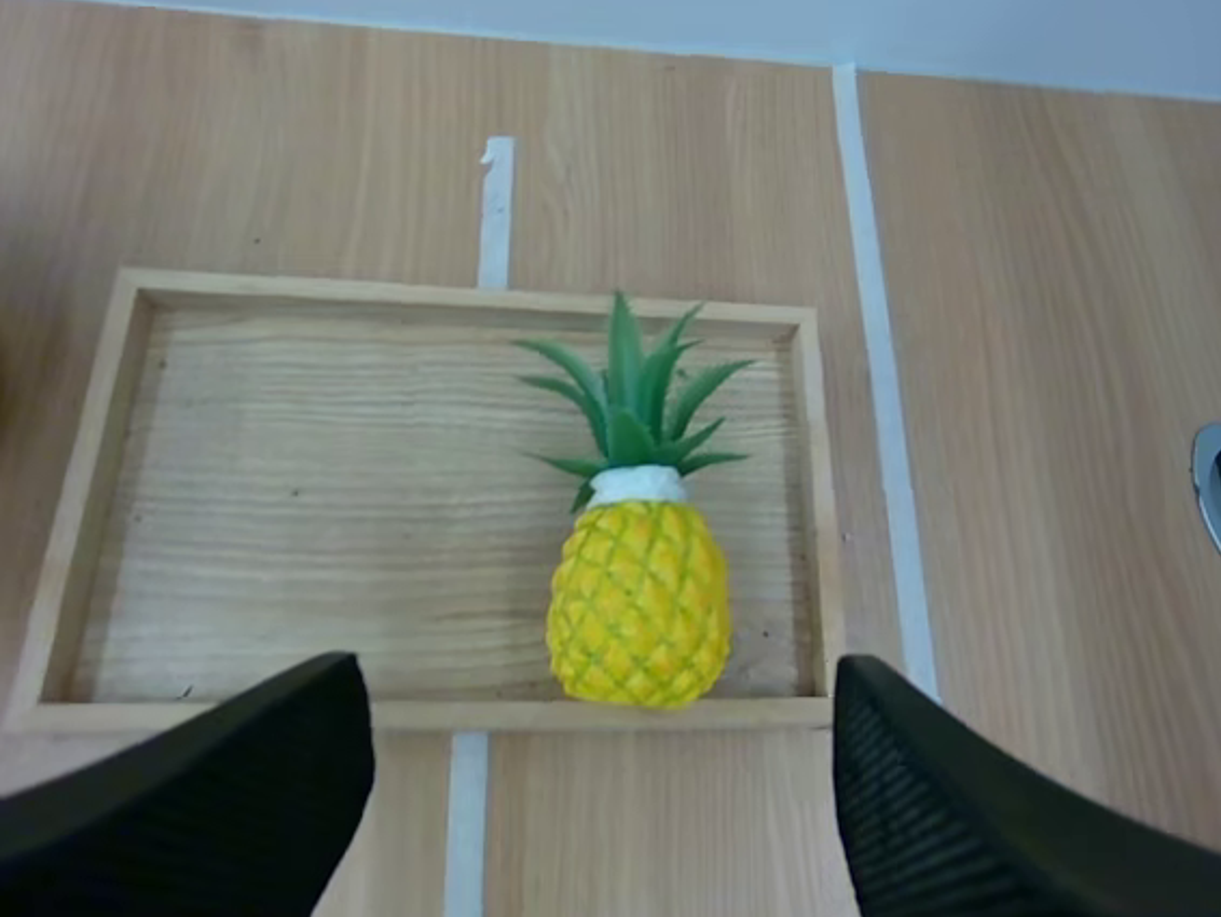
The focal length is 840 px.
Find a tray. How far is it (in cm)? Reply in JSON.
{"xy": [305, 482], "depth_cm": 29.6}
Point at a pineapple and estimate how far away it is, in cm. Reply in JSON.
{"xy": [639, 628], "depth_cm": 24.0}
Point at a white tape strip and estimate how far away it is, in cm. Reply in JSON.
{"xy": [917, 648], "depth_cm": 31.7}
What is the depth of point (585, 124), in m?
0.377
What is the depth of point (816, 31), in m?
0.392
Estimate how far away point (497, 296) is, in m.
0.315
